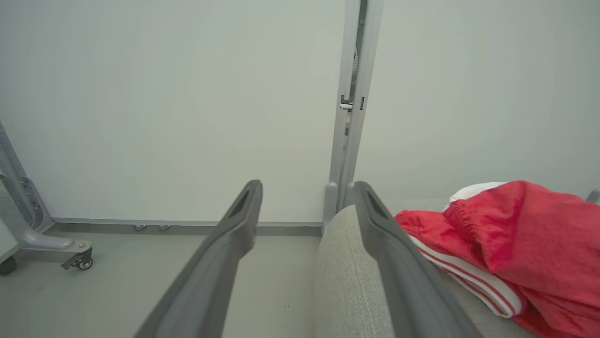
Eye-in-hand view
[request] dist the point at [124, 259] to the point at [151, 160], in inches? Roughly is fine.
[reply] Approximately 12 in
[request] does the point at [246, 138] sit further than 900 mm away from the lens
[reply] No
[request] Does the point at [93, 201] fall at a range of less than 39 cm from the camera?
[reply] No
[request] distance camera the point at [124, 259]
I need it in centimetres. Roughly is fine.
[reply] Approximately 67 cm
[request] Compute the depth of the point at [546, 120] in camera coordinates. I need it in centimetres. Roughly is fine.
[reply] Approximately 62 cm
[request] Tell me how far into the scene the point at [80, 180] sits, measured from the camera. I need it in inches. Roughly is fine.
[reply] Approximately 26 in
